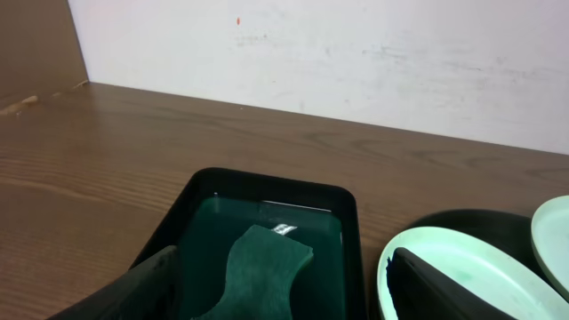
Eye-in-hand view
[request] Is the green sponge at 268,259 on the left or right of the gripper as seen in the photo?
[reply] The green sponge at 268,259? left.
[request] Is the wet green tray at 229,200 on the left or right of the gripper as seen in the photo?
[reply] The wet green tray at 229,200? left.
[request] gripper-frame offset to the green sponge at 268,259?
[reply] The fingertips will meet the green sponge at 268,259 after a gripper-frame move of 1.6 centimeters to the left, 12.0 centimeters down and 12.2 centimeters forward.
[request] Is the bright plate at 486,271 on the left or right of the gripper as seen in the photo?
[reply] The bright plate at 486,271? right.
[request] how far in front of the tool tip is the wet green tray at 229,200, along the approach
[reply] 22.7 centimeters in the pointing direction.
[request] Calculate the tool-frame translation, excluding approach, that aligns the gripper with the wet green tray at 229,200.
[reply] It's 7.0 centimeters to the left and 12.9 centimeters down in the gripper's frame.
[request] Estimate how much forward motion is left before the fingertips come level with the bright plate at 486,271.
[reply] Still 13.7 centimeters.
